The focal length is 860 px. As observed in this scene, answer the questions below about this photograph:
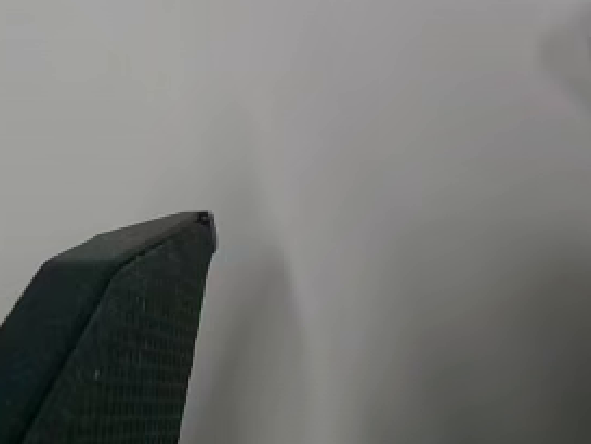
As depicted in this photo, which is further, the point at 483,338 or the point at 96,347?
the point at 483,338

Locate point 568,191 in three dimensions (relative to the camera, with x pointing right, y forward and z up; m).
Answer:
(0.043, 0.129, 0.005)

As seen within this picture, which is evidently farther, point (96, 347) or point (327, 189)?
point (327, 189)

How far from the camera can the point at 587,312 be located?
120 millimetres

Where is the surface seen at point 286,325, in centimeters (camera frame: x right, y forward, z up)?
(-0.1, 12.9, -1.5)

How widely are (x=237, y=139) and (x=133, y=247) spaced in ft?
0.214

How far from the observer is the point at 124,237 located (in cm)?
9.1

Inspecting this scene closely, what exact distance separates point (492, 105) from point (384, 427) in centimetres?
5.6

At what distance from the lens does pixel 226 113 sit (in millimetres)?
149

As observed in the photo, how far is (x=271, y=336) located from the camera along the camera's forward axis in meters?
0.129

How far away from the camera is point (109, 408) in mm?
75

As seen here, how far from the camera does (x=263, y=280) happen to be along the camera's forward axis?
0.437ft

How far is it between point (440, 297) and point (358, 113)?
0.119 feet

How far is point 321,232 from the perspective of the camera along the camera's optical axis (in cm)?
13.5

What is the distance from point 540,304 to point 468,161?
2.7 centimetres

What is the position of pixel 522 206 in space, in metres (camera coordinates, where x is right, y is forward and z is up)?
(0.035, 0.130, 0.002)

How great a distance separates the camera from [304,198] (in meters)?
0.138

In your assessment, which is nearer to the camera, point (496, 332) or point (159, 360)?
point (159, 360)

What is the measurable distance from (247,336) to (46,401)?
0.212 feet

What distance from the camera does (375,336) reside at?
4.92 inches
